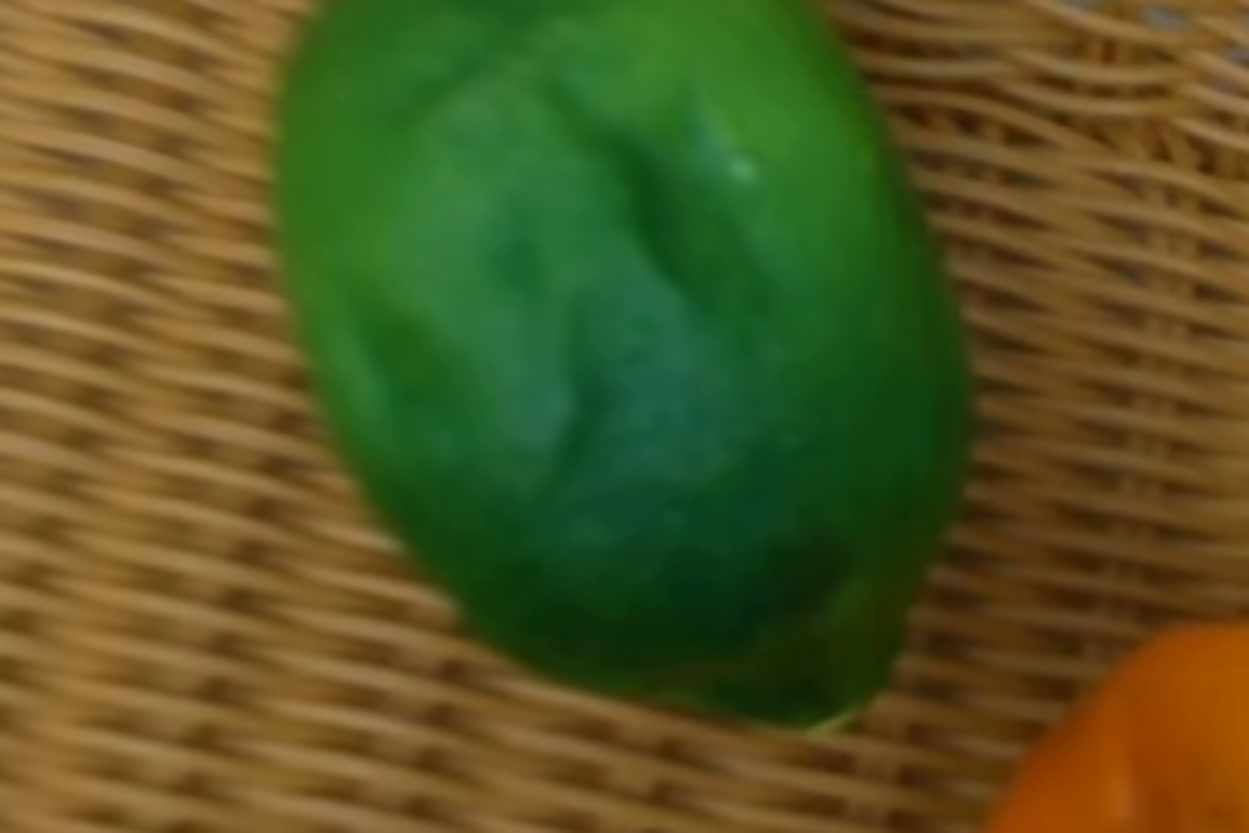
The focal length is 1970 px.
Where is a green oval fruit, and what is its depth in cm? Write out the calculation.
Location: (621, 290)
Endpoints: (332, 420), (907, 181)
Apparent span = sqrt((907 - 332)^2 + (420 - 181)^2) = 623 px
Physical span: about 6.0 cm
Depth = focal length * physical span / apparent span = 1970 * 6.0 / 623 = 19.0 cm
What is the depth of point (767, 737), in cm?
23.6
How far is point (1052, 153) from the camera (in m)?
0.252
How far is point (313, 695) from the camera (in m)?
0.233
